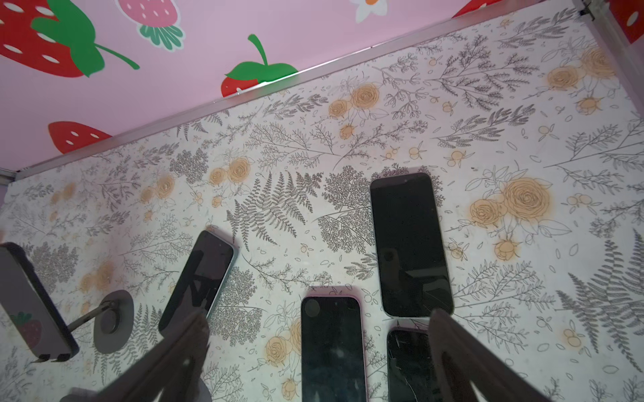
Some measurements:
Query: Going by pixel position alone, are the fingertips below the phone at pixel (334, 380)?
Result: no
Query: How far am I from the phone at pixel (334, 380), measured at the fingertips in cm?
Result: ~19.9 centimetres
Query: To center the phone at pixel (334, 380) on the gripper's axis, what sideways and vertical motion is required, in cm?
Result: right 1.6 centimetres, down 18.5 centimetres
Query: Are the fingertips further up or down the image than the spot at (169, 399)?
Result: up
